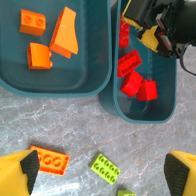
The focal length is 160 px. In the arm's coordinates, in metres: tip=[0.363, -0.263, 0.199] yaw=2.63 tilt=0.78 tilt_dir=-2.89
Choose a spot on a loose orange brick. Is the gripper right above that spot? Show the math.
Loose orange brick: at (49, 160)
Spot straight below the gripper: (33, 127)
Error right in the picture ≈ 0.023 m
Error up in the picture ≈ -0.051 m
Picture right, in the arm's axes = (cos(yaw), sin(yaw)) = (cos(2.63), sin(2.63)) = (-0.872, 0.490)
Picture up, in the arm's axes = (-sin(yaw), cos(yaw)) = (-0.490, -0.872)
Move = error right * picture right + error up * picture up = 0.023 * (-0.872, 0.490) + (-0.051) * (-0.490, -0.872) = (0.005, 0.056) m
Target = tip + move = (0.363, -0.263) + (0.005, 0.056) = (0.368, -0.207) m
Distance to move = sqrt(0.005^2 + 0.056^2) = 0.056 m
Lined up (within 0.02 m)? 0.056 >= 0.02, so no
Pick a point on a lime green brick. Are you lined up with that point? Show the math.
Lime green brick: at (105, 168)
Spot straight below the gripper: (33, 127)
Error right in the picture ≈ 0.127 m
Error up in the picture ≈ -0.086 m
Picture right, in the arm's axes = (cos(yaw), sin(yaw)) = (cos(2.63), sin(2.63)) = (-0.872, 0.490)
Picture up, in the arm's axes = (-sin(yaw), cos(yaw)) = (-0.490, -0.872)
Move = error right * picture right + error up * picture up = 0.127 * (-0.872, 0.490) + (-0.086) * (-0.490, -0.872) = (-0.069, 0.137) m
Target = tip + move = (0.363, -0.263) + (-0.069, 0.137) = (0.294, -0.126) m
Distance to move = sqrt((-0.069)^2 + 0.137^2) = 0.153 m
Lined up (within 0.02 m)? 0.153 >= 0.02, so no
